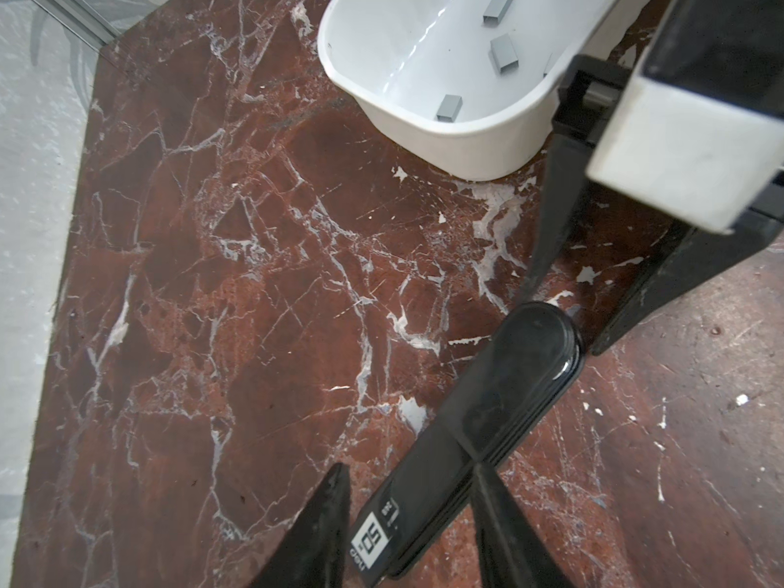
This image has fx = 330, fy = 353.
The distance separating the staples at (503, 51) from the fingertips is 26.2 cm.
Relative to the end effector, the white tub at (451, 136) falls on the right.
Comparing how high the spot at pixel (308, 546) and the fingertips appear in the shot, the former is lower.
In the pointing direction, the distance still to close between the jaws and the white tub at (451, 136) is 11.9 cm.
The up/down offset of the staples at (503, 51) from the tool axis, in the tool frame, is 12.5 cm up.
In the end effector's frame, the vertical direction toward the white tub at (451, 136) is up.
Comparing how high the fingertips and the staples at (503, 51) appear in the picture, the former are lower.
